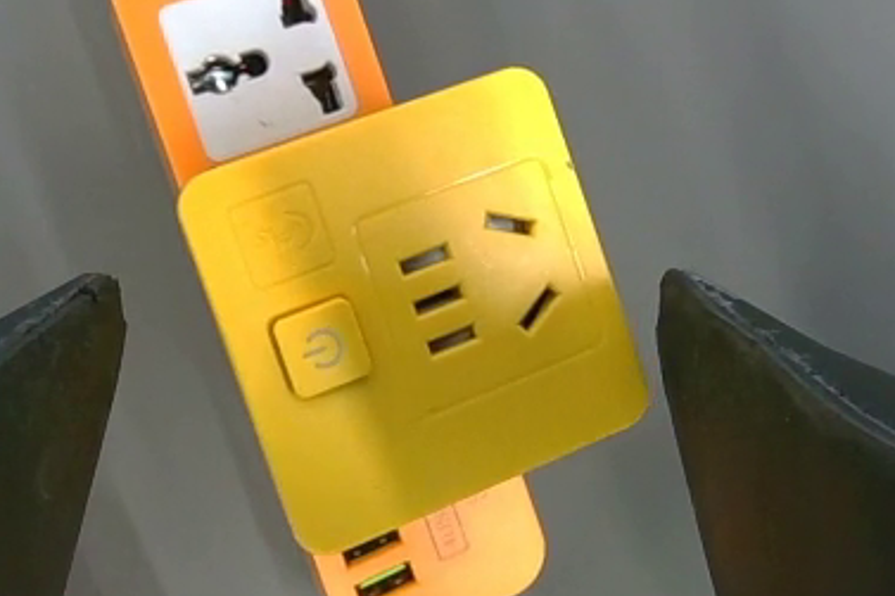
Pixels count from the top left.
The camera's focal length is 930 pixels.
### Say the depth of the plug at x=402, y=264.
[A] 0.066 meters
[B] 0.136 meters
[B]

